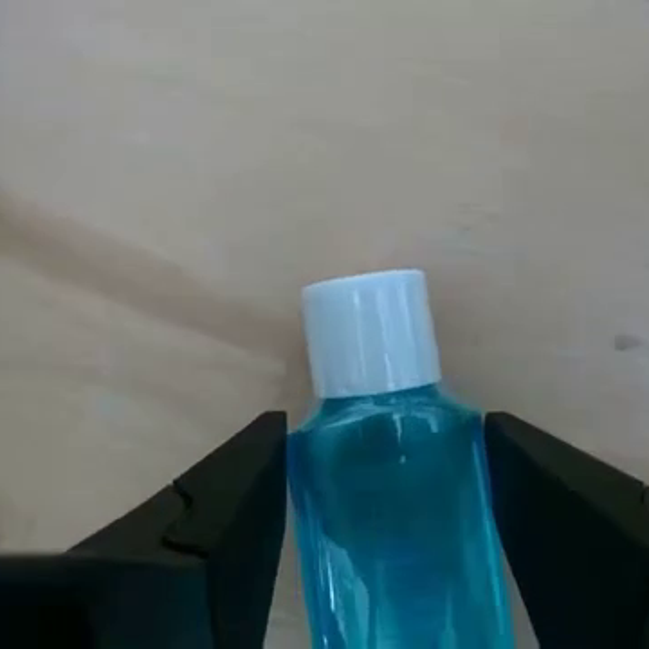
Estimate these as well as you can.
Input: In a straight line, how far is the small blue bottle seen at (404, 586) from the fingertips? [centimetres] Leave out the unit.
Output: 2.7
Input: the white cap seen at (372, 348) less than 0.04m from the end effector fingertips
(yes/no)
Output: Yes
